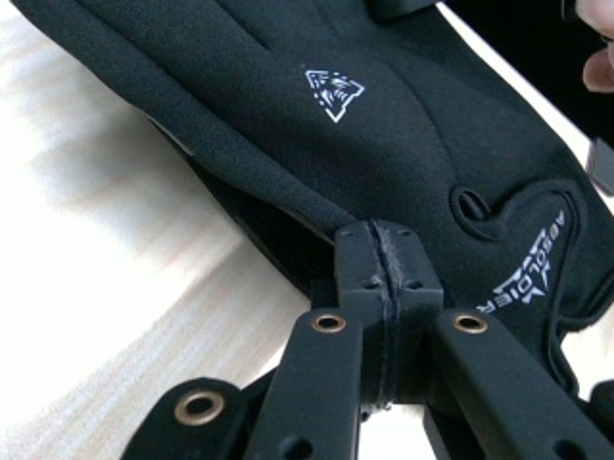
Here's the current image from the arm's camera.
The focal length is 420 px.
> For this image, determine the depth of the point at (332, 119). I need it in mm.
about 124 mm
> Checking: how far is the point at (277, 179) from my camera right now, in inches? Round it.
about 4 in
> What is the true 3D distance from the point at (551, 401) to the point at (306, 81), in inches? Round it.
about 4 in
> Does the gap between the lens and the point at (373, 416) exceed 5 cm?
yes
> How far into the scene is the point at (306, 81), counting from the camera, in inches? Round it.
about 4 in
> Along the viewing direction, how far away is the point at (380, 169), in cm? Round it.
about 12 cm
